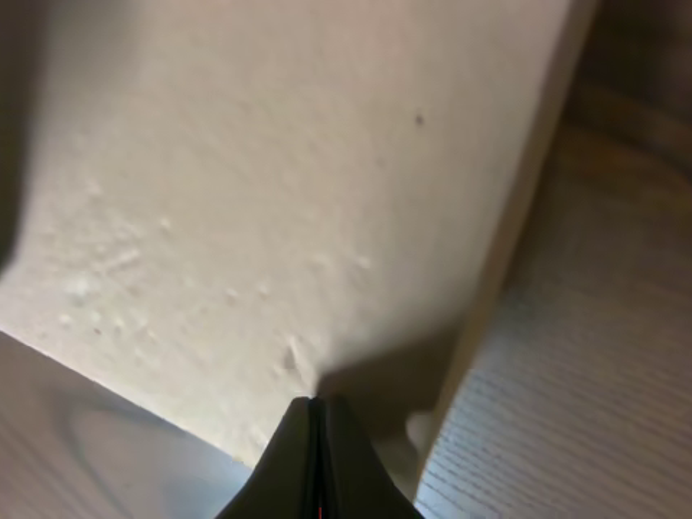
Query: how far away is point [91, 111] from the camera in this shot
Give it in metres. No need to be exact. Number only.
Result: 0.11
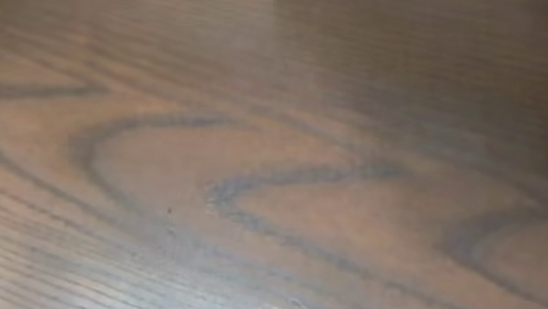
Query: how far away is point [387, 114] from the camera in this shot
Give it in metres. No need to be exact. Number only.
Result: 0.34
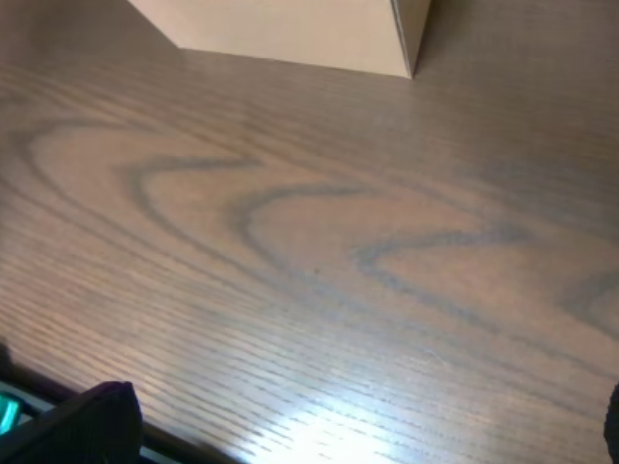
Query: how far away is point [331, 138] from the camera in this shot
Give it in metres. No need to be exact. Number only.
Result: 0.36
